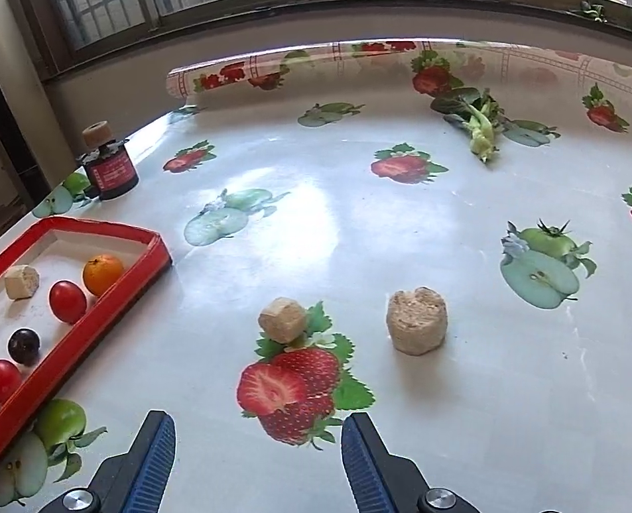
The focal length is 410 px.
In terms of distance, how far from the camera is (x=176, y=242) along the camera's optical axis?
343mm

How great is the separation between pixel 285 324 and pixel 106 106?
196.7cm

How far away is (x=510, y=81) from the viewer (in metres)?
0.514

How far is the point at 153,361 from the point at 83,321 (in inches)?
2.22

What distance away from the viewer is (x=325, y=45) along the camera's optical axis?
527 millimetres

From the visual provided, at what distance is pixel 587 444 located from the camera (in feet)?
0.522

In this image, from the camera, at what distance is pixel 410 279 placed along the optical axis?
26.7 cm

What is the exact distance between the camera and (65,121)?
72.83 inches

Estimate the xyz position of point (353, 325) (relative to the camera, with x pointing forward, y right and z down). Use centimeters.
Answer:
(24.2, 2.3, 4.1)

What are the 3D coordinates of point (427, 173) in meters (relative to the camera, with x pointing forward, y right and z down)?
(0.375, 0.107, -0.080)

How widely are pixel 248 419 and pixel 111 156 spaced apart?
36.7 centimetres

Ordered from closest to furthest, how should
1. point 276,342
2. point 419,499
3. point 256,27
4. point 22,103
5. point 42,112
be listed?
point 419,499 → point 276,342 → point 256,27 → point 22,103 → point 42,112

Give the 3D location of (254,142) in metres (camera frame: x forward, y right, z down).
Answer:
(0.495, -0.073, -0.144)

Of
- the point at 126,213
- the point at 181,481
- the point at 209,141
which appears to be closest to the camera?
the point at 181,481

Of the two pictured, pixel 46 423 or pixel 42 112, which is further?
pixel 42 112

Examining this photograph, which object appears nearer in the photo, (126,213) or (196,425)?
(196,425)

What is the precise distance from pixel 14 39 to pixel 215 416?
2.108 meters

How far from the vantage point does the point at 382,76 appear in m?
0.570

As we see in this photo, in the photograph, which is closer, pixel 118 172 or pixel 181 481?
pixel 181 481

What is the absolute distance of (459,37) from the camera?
1.103m

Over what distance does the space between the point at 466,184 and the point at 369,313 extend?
7.15 inches

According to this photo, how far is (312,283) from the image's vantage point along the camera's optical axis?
276mm

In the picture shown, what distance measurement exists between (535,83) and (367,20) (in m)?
0.862
